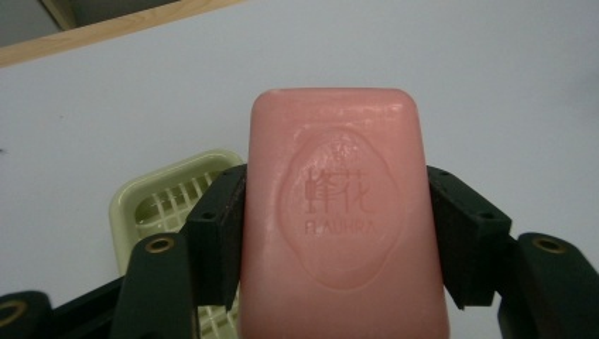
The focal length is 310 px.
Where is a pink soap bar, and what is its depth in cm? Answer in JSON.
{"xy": [342, 271], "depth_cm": 7.3}
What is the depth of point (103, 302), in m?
0.063
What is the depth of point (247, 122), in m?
0.257
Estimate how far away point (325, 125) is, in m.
0.085
